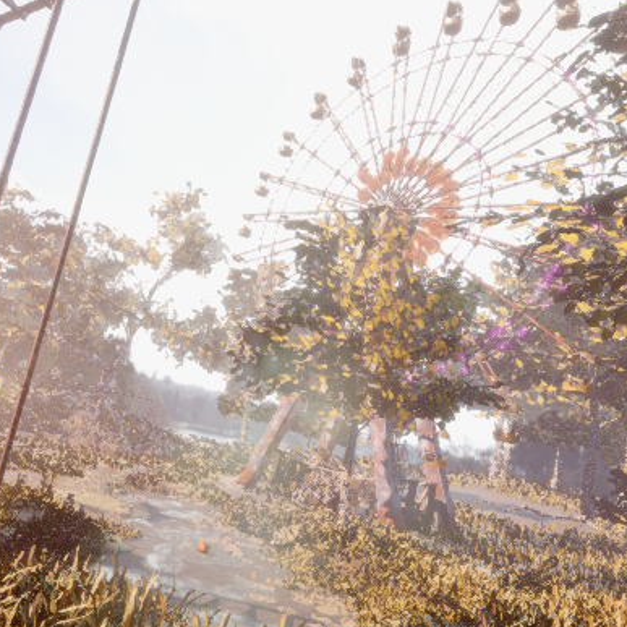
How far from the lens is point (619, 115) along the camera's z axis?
28442 mm

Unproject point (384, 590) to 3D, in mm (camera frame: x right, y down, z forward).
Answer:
(2619, 10826, 20363)

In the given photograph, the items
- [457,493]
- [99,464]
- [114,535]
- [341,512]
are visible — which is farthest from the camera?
[457,493]

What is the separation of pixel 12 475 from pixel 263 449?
76.2 ft

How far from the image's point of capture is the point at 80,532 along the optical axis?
17.9m

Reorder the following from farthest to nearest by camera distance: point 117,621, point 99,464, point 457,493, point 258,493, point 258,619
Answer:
point 457,493 → point 258,493 → point 99,464 → point 258,619 → point 117,621

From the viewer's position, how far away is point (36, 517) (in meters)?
17.7

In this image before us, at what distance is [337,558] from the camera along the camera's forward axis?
79.9 feet

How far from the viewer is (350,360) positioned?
24.9m

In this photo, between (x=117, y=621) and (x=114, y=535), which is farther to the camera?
(x=114, y=535)

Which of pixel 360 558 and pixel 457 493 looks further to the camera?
pixel 457 493

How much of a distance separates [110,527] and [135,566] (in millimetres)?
4523

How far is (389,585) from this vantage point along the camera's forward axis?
19828mm

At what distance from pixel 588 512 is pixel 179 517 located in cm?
5417

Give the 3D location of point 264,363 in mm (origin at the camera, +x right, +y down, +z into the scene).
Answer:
(-2785, 2779, 27683)

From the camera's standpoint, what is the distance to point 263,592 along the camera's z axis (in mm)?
18761

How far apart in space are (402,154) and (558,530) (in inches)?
1621

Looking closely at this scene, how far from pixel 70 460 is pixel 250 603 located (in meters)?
25.0

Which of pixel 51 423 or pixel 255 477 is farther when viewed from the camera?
pixel 51 423

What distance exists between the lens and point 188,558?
20697 mm

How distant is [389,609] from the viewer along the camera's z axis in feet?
54.9

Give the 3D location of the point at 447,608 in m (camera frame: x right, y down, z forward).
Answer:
(3.88, 8.85, 15.89)

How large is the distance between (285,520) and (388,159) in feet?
119
